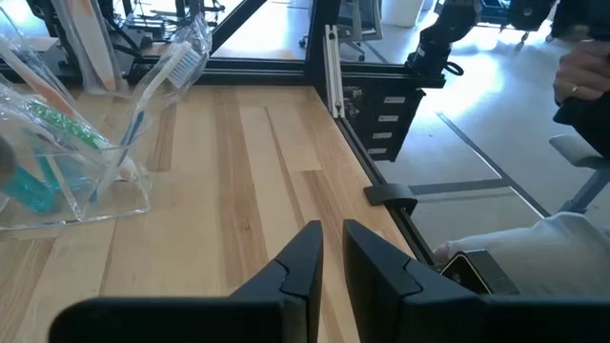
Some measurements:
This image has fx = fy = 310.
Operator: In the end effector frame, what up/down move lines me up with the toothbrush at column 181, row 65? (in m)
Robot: 0.05 metres up
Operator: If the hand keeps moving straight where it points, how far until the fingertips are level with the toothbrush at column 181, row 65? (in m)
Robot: roughly 0.13 metres
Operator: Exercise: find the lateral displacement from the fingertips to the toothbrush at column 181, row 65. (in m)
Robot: 0.10 metres left
